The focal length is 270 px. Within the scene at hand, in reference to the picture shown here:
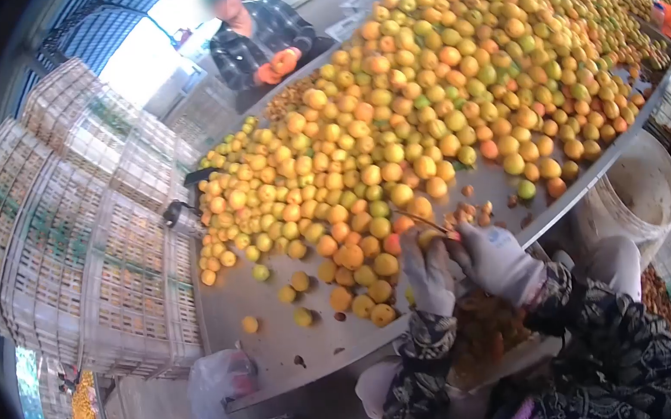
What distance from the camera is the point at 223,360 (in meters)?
0.527

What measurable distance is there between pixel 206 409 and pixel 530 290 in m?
0.741

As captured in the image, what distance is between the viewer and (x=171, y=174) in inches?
38.79

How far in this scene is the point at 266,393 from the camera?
1.502ft

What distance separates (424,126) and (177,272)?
32.82 inches

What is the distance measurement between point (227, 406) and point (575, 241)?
1169mm

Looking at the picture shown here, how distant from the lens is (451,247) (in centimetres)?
31.5

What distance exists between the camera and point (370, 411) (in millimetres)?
339

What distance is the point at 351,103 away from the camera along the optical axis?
608 mm

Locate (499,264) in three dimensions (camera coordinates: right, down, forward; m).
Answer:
(0.196, 0.066, 0.270)

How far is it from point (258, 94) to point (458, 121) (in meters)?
0.868

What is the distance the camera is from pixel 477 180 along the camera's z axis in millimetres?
513

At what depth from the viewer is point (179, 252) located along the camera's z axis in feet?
2.614

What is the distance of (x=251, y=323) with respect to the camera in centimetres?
58.1

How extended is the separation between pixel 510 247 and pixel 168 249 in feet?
3.014

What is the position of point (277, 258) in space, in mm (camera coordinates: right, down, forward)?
(-155, 127, 680)

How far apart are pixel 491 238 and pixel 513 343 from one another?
48.6 centimetres

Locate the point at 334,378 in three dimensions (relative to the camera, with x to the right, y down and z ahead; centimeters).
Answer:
(-1.8, 47.1, 63.1)
